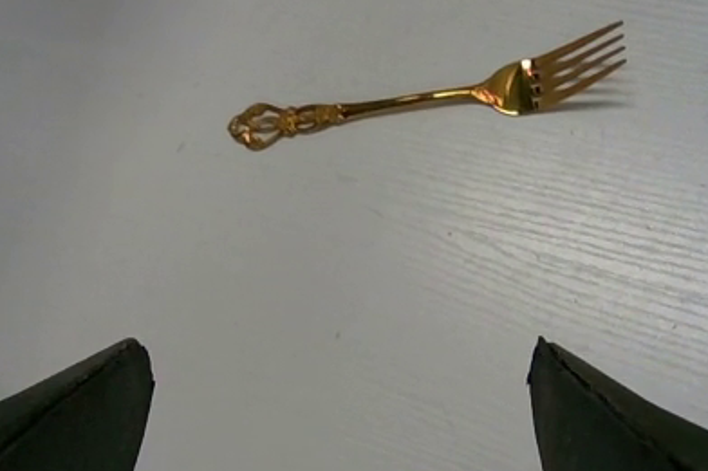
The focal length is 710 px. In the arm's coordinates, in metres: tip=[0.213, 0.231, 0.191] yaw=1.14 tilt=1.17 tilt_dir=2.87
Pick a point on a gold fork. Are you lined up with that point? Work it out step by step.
Gold fork: pixel (531, 85)
Going straight down, the gripper lands at: (494, 414)
Gap right in the picture ≈ 0.026 m
Gap up in the picture ≈ 0.150 m
Picture right, in the arm's axes = (cos(yaw), sin(yaw)) = (cos(1.14), sin(1.14)) = (0.418, 0.909)
Picture up, in the arm's axes = (-sin(yaw), cos(yaw)) = (-0.909, 0.418)
Move = gap right · picture right + gap up · picture up = 0.026 · (0.418, 0.909) + 0.150 · (-0.909, 0.418) = (-0.125, 0.086) m
New position = tip + move = (0.213, 0.231) + (-0.125, 0.086) = (0.088, 0.317) m
Distance to move = √((-0.125)² + 0.086²) = 0.152 m
Lined up (within 0.02 m)? 0.152 ≥ 0.02, so no
